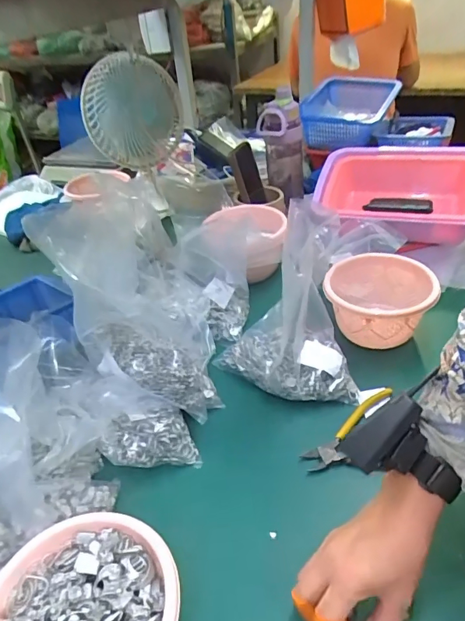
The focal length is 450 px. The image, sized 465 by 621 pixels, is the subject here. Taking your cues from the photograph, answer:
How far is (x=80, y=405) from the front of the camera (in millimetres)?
492

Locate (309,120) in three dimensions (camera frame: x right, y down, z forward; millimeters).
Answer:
(191, -469, 1109)

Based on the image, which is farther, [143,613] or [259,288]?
[259,288]

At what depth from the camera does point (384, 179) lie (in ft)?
3.136

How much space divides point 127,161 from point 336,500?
86.5 cm

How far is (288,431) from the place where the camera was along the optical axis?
55.5cm

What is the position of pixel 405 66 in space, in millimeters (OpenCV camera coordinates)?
(684, -963, 1776)

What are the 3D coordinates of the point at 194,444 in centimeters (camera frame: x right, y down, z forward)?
(-4.5, 16.0, 53.7)

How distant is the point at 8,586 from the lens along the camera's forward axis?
361 millimetres

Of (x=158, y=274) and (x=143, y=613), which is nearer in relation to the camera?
(x=143, y=613)

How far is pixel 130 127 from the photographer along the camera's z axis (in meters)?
0.972

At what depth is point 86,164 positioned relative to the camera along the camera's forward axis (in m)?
1.246

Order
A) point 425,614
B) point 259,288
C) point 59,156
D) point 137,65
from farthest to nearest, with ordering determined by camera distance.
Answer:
1. point 59,156
2. point 137,65
3. point 259,288
4. point 425,614

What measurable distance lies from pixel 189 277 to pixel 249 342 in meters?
0.148

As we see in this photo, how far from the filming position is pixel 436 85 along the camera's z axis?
82.15 inches

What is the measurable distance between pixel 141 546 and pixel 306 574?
0.139 meters

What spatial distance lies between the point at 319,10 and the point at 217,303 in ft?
2.720

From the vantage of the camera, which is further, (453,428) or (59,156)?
(59,156)

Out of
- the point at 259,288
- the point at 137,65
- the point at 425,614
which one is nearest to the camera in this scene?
the point at 425,614

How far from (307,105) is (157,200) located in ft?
1.449

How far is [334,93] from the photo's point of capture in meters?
1.188

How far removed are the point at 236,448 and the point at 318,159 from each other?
0.842 meters

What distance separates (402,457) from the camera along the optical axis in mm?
351
